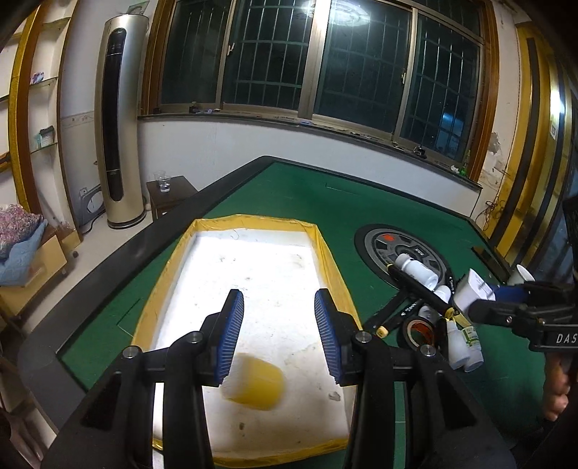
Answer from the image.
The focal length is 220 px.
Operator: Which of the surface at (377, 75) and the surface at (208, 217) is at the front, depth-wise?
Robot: The surface at (208, 217)
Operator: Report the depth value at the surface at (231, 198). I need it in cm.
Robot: 45.1 cm
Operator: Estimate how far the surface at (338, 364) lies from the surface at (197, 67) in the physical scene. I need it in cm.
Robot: 188.1 cm
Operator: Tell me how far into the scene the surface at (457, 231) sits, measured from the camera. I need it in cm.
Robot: 51.4 cm
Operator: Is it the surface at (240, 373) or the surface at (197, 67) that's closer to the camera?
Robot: The surface at (240, 373)
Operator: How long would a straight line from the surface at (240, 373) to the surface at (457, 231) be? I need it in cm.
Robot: 68.7 cm
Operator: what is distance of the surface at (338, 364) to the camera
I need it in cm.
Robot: 6.6 cm
